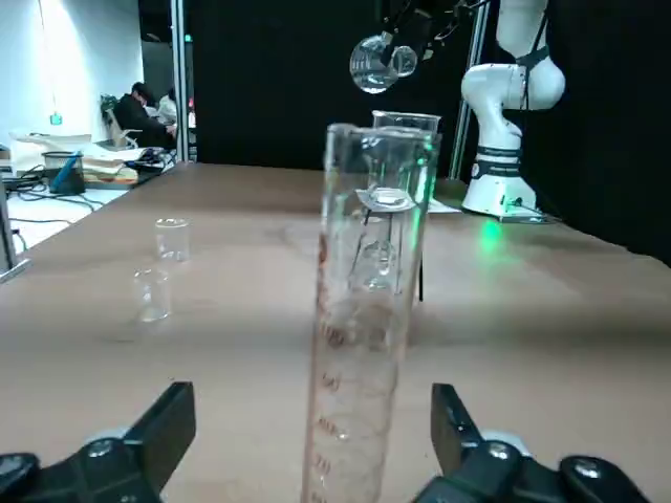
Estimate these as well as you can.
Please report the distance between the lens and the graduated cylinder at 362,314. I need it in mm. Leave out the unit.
148
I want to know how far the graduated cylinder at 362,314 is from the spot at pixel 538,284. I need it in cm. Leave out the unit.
61.4
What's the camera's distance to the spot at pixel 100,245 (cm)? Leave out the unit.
67.8
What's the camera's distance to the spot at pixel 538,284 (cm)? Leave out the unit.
66.9
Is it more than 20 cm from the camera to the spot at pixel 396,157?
nope
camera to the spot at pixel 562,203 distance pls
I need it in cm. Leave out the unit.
114.4
